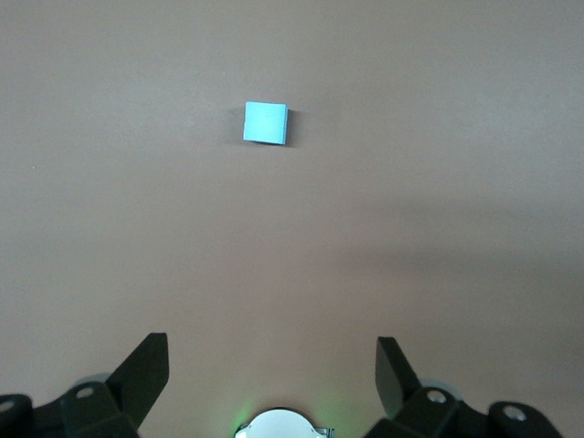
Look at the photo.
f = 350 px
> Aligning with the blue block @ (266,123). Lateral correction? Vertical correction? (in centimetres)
left by 3.3 cm / up by 18.0 cm
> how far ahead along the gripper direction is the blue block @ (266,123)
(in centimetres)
39.4 cm
